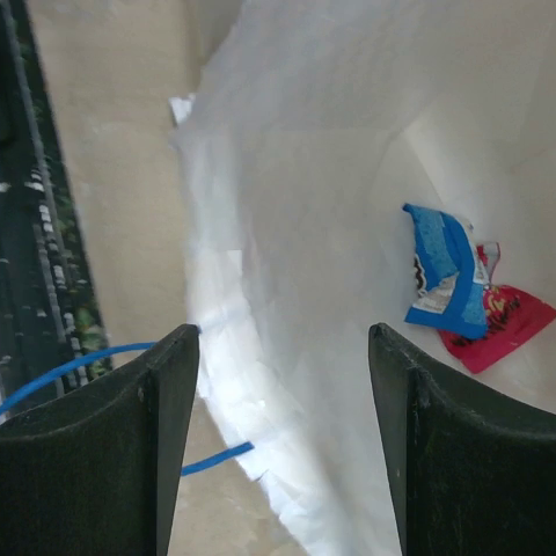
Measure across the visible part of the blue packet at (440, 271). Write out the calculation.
Actual size: about 5.6 cm
Endpoints: (416, 272), (485, 270)
Size in the image = sqrt((485 - 416)^2 + (272 - 270)^2) = 69 px
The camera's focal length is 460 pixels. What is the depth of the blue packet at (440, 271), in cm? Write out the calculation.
Depth = focal length * actual size / size in the image = 460 * 5.6 / 69 = 37.3 cm
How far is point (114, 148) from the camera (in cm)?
37.7
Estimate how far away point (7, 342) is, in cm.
33.8
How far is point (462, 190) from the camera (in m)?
0.41
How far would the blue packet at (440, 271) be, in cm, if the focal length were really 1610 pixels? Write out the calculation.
Depth = focal length * actual size / size in the image = 1610 * 5.6 / 69 = 130.7 cm
